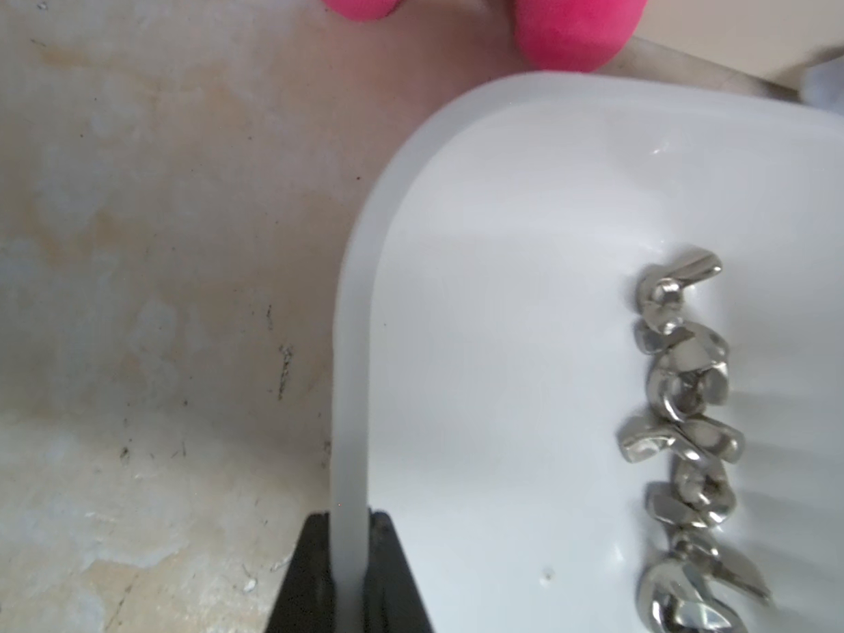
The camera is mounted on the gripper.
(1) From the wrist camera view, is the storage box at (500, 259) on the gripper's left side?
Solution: no
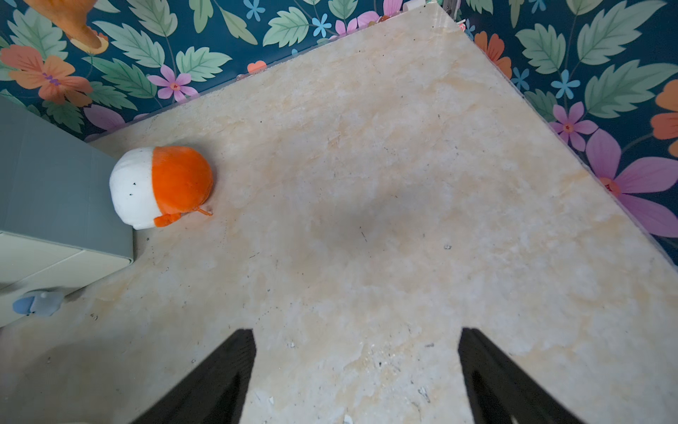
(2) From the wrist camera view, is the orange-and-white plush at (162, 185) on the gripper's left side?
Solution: yes
